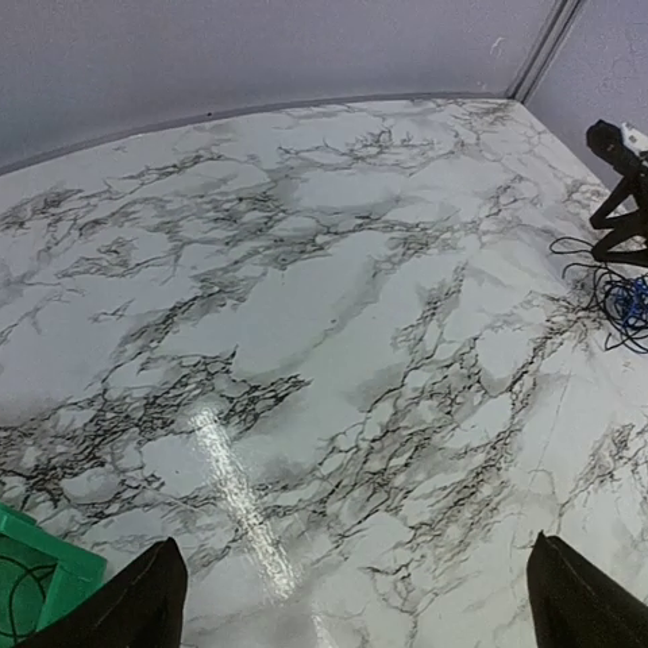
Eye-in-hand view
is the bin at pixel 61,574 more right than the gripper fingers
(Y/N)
N
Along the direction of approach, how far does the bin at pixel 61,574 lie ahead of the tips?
1.9 inches
